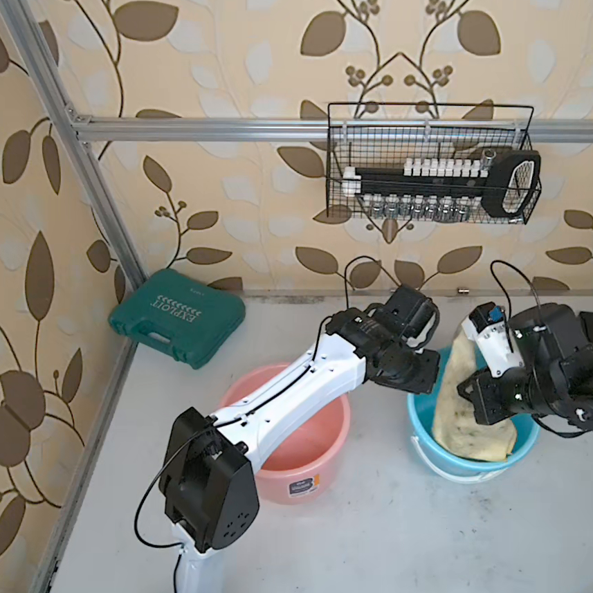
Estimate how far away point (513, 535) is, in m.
0.88
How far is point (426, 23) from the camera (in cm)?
81.5
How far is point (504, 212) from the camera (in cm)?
90.1
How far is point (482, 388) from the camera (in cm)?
63.1
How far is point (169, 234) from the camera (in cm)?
112.7
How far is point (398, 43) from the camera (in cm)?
84.0
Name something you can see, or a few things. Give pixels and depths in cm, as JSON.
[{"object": "green plastic tool case", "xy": [190, 317], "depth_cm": 110.9}]
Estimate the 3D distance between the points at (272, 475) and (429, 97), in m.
0.70
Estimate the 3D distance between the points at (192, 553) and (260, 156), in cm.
73.9
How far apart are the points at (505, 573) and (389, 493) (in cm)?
23.0
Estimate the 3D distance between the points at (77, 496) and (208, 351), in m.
0.36
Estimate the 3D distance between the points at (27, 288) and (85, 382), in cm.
24.9
